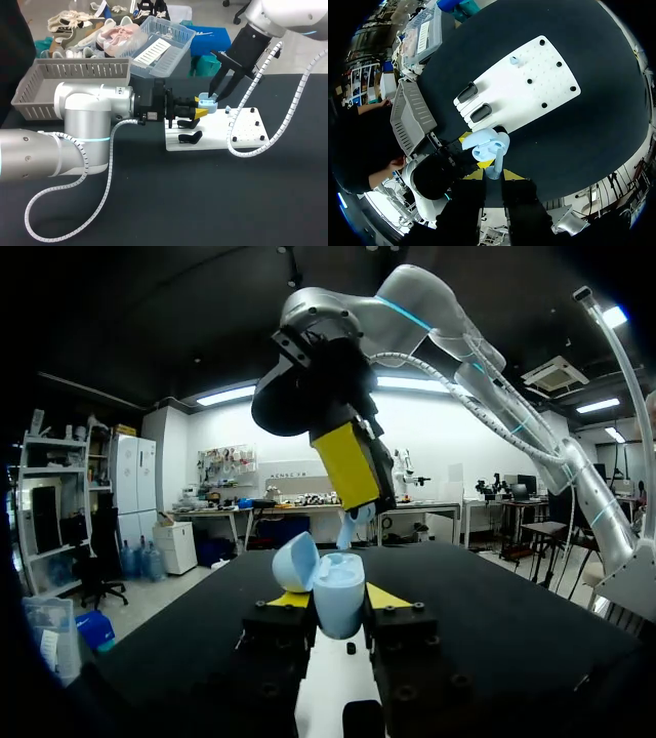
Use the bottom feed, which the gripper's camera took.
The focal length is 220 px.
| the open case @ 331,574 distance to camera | 9.1 centimetres. |
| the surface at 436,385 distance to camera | 265.9 centimetres. |
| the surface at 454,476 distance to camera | 273.6 centimetres. |
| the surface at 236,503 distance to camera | 291.7 centimetres. |
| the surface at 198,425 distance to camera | 303.9 centimetres. |
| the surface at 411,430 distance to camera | 306.9 centimetres. |
